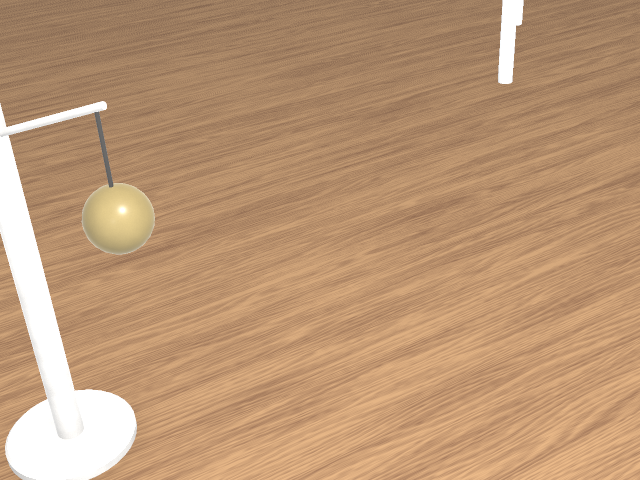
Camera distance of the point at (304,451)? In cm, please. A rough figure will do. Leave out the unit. 84
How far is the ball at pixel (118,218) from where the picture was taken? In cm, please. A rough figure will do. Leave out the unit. 65
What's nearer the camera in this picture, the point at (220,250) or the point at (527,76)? point at (220,250)
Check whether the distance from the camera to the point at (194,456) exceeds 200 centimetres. No
